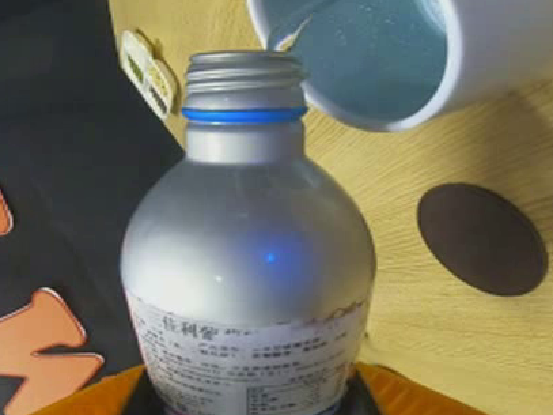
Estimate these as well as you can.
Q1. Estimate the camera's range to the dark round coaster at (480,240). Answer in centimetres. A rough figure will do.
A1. 21 cm, roughly.

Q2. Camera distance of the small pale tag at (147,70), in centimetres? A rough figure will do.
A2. Roughly 51 cm from the viewpoint.

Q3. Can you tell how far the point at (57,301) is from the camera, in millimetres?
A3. I'd estimate 659 mm.

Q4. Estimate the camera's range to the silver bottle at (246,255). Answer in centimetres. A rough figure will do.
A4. That's 9 cm.

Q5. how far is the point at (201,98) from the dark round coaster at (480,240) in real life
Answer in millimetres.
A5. Roughly 177 mm.

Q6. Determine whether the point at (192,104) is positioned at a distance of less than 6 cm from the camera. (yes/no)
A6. No.

